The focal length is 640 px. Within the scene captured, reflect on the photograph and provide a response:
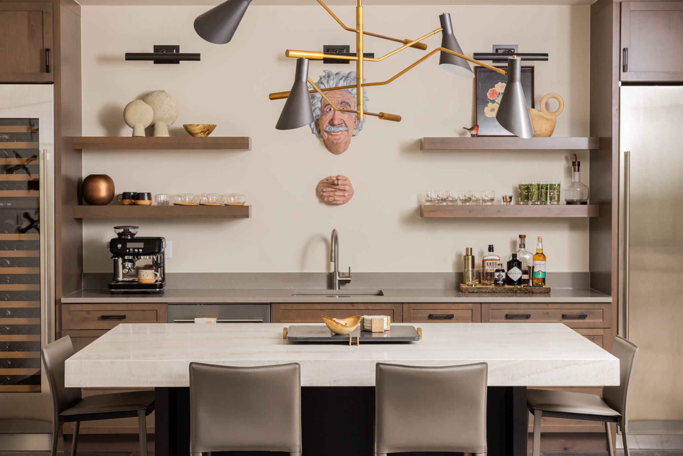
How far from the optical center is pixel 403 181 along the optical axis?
168 inches

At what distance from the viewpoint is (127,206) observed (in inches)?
156

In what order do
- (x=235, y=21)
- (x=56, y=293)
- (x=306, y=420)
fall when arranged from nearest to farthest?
(x=235, y=21), (x=306, y=420), (x=56, y=293)

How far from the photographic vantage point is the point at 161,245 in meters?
3.97

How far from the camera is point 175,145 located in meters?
3.96

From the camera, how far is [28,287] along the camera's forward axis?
376cm

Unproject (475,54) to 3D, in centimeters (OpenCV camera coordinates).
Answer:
(86, -111, 411)

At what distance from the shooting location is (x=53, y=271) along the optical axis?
12.3ft

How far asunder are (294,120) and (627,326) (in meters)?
2.57

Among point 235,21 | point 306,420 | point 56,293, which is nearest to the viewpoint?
point 235,21

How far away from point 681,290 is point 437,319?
1457mm

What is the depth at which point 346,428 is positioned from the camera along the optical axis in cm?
259

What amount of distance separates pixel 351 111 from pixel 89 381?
136 centimetres

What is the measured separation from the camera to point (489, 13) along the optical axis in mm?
4201

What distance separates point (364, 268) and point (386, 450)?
219 cm

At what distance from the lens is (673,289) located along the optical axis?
12.6ft

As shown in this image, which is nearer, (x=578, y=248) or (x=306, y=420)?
(x=306, y=420)

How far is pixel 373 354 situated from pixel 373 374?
10 cm

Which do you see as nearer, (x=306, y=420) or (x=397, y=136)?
(x=306, y=420)

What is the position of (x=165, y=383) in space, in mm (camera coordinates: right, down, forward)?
(-614, 542, 2234)

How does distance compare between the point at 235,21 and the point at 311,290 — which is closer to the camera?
the point at 235,21

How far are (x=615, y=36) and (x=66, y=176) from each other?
3396 mm

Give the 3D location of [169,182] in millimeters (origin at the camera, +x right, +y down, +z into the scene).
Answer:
(-1134, -299, 4224)
